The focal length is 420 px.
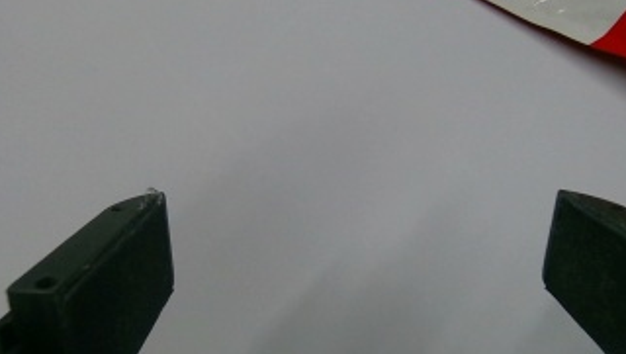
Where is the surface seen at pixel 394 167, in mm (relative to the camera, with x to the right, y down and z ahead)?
(31, -4, 164)

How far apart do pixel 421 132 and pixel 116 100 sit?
150 mm

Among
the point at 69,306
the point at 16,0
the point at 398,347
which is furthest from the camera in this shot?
the point at 16,0

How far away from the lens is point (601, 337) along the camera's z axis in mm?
78

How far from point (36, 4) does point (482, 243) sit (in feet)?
1.010

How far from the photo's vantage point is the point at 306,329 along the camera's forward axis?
0.444 feet

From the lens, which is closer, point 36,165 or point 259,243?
point 259,243

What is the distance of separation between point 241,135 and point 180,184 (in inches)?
1.31

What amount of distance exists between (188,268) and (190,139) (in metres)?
0.062

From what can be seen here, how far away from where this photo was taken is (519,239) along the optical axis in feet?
0.460

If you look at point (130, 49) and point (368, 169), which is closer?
point (368, 169)

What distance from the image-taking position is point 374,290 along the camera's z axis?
0.455 feet

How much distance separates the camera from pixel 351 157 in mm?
170

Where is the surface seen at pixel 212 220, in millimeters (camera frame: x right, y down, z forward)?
(-39, 17, 164)

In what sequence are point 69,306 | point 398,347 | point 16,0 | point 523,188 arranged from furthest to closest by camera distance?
point 16,0, point 523,188, point 398,347, point 69,306

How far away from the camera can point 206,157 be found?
0.182 metres

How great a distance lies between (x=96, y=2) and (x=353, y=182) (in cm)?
21.6

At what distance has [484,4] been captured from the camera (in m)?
0.206

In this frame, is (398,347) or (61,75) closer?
(398,347)

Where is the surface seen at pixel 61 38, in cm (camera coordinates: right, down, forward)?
(-15.0, -8.3, 25.2)

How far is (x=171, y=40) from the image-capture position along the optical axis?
0.763 ft

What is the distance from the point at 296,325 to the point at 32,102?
0.189 meters

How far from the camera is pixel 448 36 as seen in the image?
0.649 ft
